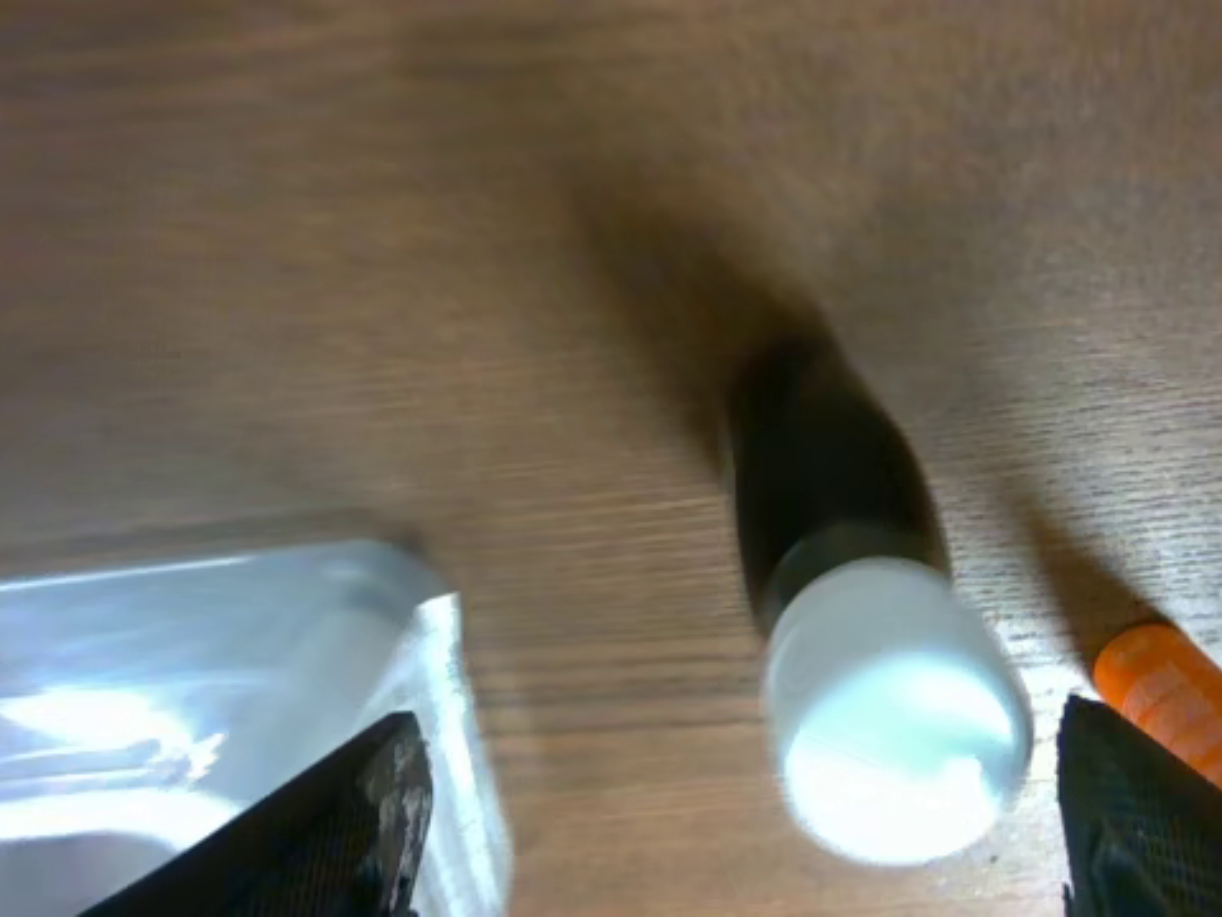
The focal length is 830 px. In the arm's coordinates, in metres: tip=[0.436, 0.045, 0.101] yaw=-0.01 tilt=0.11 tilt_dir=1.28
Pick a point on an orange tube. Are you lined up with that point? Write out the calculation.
Orange tube: at (1167, 689)
Spot straight below the gripper: (699, 457)
Gap right in the image ~ 0.111 m
Gap up in the image ~ -0.051 m
Image right, in the arm's axes = (cos(yaw), sin(yaw)) = (cos(-0.01), sin(-0.01)) = (1.000, -0.010)
Image up, in the arm's axes = (-sin(yaw), cos(yaw)) = (0.010, 1.000)
Move = gap right * image right + gap up * image up = 0.111 * (1.000, -0.010) + (-0.051) * (0.010, 1.000) = (0.110, -0.052) m
Target = tip + move = (0.436, 0.045) + (0.110, -0.052) = (0.546, -0.007) m
Length of the move = sqrt(0.110**2 + (-0.052)**2) = 0.122 m
Lined up (within 0.02 m)? 0.122 >= 0.02, so no
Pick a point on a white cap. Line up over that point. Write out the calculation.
White cap: at (897, 701)
Spot straight below the gripper: (699, 457)
Gap right in the image ~ 0.021 m
Gap up in the image ~ 0.009 m, after correcting for the viewing angle (in raw pixels, the point is below the landing spot)
Image right, in the arm's axes = (cos(yaw), sin(yaw)) = (cos(-0.01), sin(-0.01)) = (1.000, -0.010)
Image up, in the arm's axes = (-sin(yaw), cos(yaw)) = (0.010, 1.000)
Move = gap right * image right + gap up * image up = 0.021 * (1.000, -0.010) + 0.009 * (0.010, 1.000) = (0.021, 0.009) m
Target = tip + move = (0.436, 0.045) + (0.021, 0.009) = (0.457, 0.054) m
Length of the move = sqrt(0.021**2 + 0.009**2) = 0.023 m
Lined up already (within 0.02 m)? 0.023 >= 0.02, so no
